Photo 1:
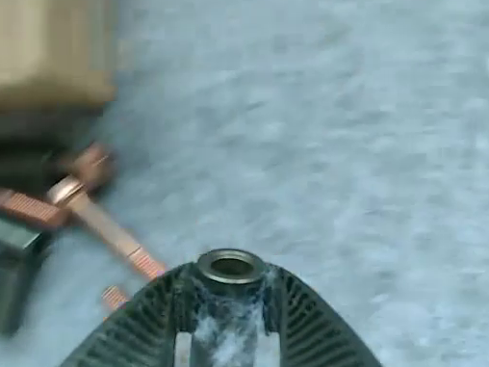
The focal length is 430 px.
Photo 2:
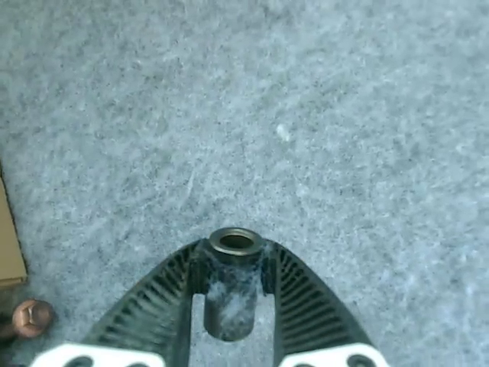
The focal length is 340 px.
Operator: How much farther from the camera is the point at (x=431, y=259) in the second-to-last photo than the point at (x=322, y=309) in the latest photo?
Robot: 87 millimeters
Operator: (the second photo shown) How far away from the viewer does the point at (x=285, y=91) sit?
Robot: 169 millimeters
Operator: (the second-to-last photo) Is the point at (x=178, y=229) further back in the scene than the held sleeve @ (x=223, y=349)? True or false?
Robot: true
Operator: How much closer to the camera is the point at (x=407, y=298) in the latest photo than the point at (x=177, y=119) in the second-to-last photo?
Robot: 50 millimeters
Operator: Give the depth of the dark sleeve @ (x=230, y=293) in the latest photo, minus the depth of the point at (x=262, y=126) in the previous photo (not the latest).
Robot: -76 millimeters
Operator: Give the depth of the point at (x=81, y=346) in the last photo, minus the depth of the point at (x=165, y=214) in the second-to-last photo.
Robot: -124 millimeters
